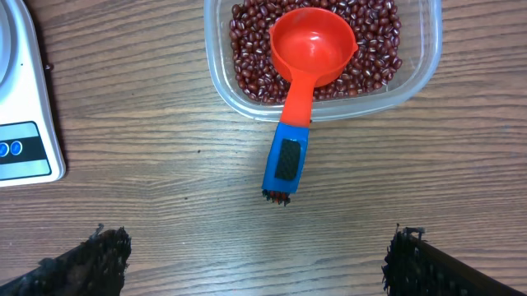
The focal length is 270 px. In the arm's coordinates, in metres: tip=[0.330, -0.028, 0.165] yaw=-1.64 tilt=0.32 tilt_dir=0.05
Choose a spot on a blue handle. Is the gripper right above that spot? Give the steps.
Blue handle: at (290, 132)
Where the gripper would land: (266, 188)
Offset right in the picture ≈ 0.015 m
Offset up in the picture ≈ 0.035 m
Picture right, in the arm's axes = (cos(yaw), sin(yaw)) = (cos(-1.64), sin(-1.64)) = (-0.069, -0.998)
Picture up, in the arm's axes = (-sin(yaw), cos(yaw)) = (0.998, -0.069)
Move = offset right × picture right + offset up × picture up = 0.015 × (-0.069, -0.998) + 0.035 × (0.998, -0.069) = (0.034, -0.017) m
Target = tip + move = (0.330, -0.028) + (0.034, -0.017) = (0.364, -0.045) m
Length of the move = √(0.034² + (-0.017)²) = 0.038 m
Lined up (within 0.02 m)? 0.038 ≥ 0.02, so no
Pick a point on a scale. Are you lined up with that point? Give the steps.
Scale: at (31, 160)
Where the gripper would land: (266, 188)
Offset right in the picture ≈ -0.237 m
Offset up in the picture ≈ 0.002 m
Picture right, in the arm's axes = (cos(yaw), sin(yaw)) = (cos(-1.64), sin(-1.64)) = (-0.069, -0.998)
Picture up, in the arm's axes = (-sin(yaw), cos(yaw)) = (0.998, -0.069)
Move = offset right × picture right + offset up × picture up = -0.237 × (-0.069, -0.998) + 0.002 × (0.998, -0.069) = (0.018, 0.236) m
Target = tip + move = (0.330, -0.028) + (0.018, 0.236) = (0.348, 0.208) m
Length of the move = √(0.018² + 0.236²) = 0.237 m
Lined up (within 0.02 m)? 0.237 ≥ 0.02, so no
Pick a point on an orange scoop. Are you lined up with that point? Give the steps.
Orange scoop: at (314, 44)
Where the gripper would land: (266, 188)
Offset right in the picture ≈ 0.038 m
Offset up in the picture ≈ 0.107 m
Picture right, in the arm's axes = (cos(yaw), sin(yaw)) = (cos(-1.64), sin(-1.64)) = (-0.069, -0.998)
Picture up, in the arm's axes = (-sin(yaw), cos(yaw)) = (0.998, -0.069)
Move = offset right × picture right + offset up × picture up = 0.038 × (-0.069, -0.998) + 0.107 × (0.998, -0.069) = (0.104, -0.045) m
Target = tip + move = (0.330, -0.028) + (0.104, -0.045) = (0.434, -0.073) m
Length of the move = √(0.104² + (-0.045)²) = 0.113 m
Lined up (within 0.02 m)? 0.113 ≥ 0.02, so no
